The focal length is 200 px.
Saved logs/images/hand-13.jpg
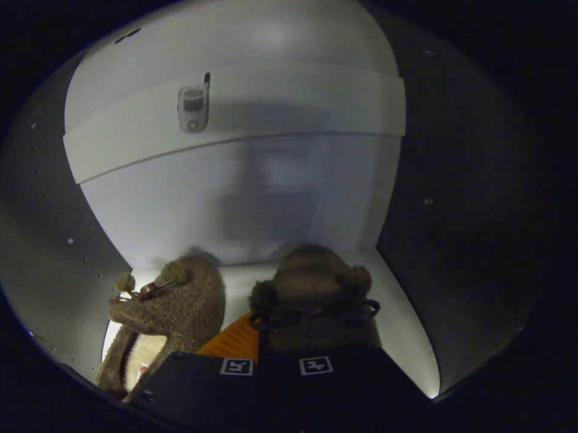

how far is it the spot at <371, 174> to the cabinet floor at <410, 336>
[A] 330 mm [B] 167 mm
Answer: [B]
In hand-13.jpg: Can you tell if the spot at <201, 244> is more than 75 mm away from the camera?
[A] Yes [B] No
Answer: [A]
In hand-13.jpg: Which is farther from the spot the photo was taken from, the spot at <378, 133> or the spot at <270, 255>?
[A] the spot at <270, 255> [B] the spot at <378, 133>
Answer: [A]
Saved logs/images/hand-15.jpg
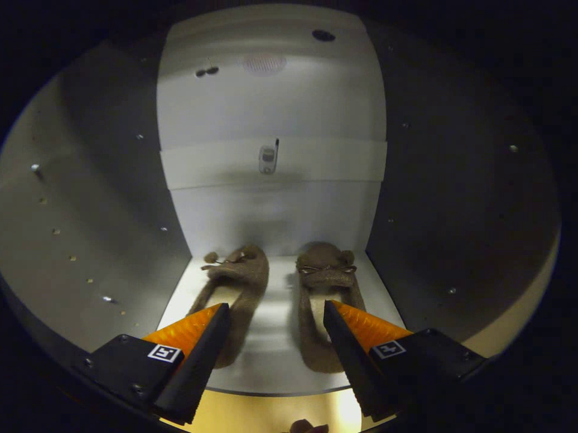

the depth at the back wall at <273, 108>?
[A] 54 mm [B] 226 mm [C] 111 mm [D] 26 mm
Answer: [B]
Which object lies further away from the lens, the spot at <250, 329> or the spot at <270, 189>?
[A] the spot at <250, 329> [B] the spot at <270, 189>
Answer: [B]
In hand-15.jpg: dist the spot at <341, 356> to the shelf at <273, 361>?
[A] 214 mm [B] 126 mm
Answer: [B]
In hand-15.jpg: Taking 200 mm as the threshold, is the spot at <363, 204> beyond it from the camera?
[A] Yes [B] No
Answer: [A]
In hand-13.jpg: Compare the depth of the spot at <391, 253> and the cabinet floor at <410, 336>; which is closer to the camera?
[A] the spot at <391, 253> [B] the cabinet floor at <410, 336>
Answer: [B]
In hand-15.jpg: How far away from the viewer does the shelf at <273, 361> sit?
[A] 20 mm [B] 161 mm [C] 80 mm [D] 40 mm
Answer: [B]
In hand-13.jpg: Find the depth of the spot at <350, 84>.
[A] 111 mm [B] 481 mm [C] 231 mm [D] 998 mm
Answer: [A]
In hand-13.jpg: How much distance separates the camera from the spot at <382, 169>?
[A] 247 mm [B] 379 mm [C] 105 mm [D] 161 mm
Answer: [D]
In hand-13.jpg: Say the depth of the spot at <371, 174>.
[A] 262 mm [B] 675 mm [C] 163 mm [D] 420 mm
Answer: [C]
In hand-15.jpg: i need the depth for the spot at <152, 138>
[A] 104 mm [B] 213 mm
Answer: [B]
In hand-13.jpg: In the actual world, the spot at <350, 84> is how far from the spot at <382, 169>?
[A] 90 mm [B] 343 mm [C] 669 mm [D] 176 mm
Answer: [A]
